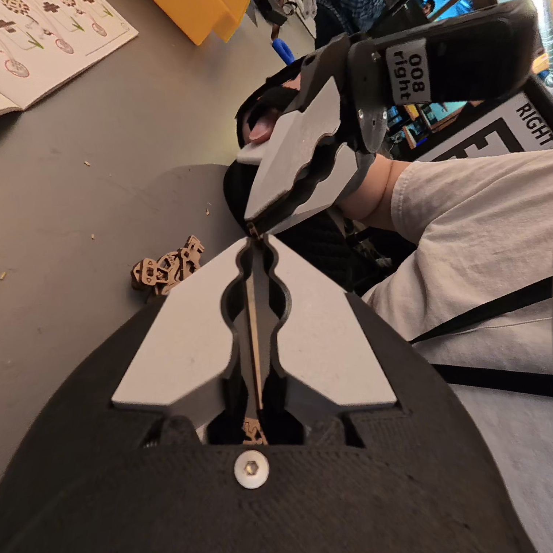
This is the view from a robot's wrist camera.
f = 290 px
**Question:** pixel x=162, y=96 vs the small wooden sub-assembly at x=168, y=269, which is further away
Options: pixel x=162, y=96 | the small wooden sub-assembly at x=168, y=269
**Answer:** pixel x=162, y=96

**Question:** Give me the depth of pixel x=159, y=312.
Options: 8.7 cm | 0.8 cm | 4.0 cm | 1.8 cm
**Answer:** 8.7 cm

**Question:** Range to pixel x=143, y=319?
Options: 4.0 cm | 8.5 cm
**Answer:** 8.5 cm

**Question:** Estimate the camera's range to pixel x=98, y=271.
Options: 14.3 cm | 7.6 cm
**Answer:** 14.3 cm

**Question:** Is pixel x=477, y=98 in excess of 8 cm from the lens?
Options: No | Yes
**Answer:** Yes

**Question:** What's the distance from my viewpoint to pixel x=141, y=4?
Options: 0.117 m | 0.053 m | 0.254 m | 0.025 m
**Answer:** 0.254 m

